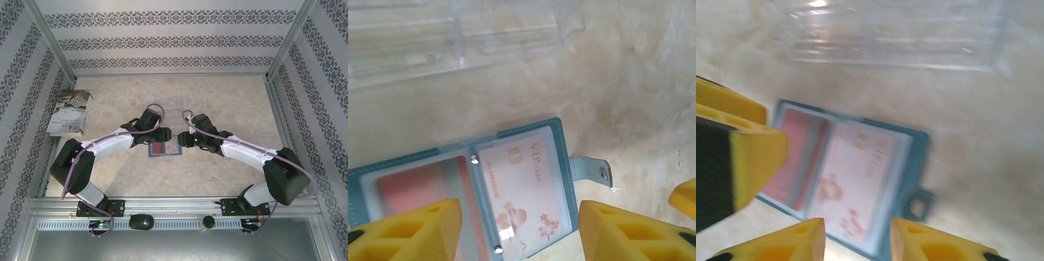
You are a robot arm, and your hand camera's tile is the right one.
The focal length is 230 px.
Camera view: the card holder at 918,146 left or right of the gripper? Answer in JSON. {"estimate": "right"}
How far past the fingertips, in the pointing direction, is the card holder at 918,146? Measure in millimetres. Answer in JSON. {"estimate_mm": 82}
